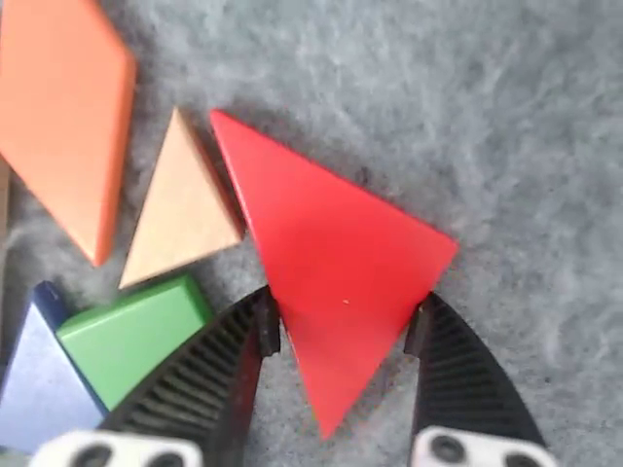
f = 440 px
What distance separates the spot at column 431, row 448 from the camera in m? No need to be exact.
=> Estimated at 0.07 m.
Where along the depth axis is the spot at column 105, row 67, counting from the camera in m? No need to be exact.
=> It's 0.09 m away.
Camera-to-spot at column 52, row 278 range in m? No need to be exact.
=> Somewhere near 0.12 m.
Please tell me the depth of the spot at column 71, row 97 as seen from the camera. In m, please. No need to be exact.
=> It's about 0.10 m away.
